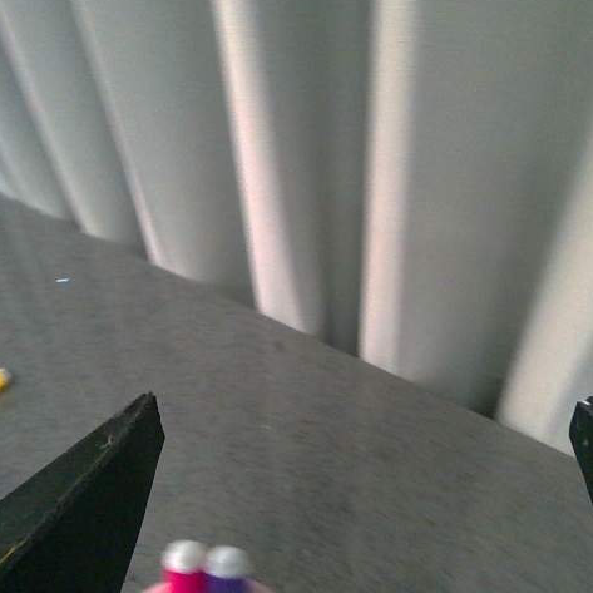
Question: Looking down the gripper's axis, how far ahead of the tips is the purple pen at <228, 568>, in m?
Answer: 0.034 m

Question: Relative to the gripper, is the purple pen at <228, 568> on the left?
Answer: Yes

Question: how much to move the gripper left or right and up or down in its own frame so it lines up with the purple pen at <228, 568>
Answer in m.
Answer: Left by 0.041 m, then down by 0.111 m

